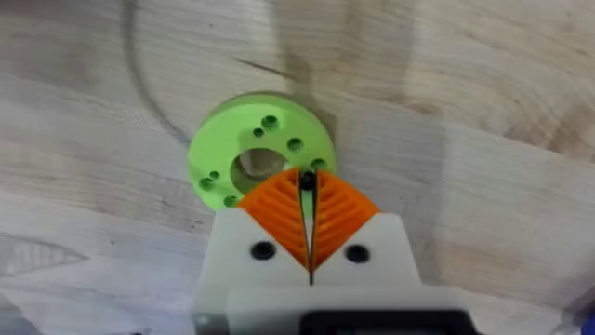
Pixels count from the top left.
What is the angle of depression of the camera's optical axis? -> 58 degrees
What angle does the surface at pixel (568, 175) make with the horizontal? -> 0 degrees
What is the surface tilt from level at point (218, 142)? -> 3 degrees
